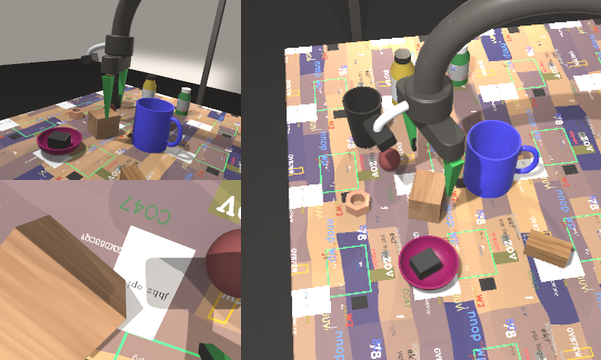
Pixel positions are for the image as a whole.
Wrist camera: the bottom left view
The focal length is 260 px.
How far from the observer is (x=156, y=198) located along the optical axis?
160 mm

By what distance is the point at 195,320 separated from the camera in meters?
0.184

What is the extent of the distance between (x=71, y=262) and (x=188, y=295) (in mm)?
88

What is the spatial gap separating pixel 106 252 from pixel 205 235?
6.3cm

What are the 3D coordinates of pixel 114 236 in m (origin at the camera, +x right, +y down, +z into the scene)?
(-0.004, -0.021, 0.167)

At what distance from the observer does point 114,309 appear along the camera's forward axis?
122 millimetres

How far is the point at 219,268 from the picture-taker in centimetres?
14.0

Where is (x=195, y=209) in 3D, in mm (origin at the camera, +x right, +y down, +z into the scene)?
(46, -37, 161)

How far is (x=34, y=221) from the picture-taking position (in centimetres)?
13.4

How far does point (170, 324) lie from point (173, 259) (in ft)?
0.155

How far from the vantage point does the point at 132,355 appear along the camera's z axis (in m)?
0.193

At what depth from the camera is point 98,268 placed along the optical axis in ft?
0.496

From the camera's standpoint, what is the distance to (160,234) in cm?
16.6

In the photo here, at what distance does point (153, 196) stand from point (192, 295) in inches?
2.78
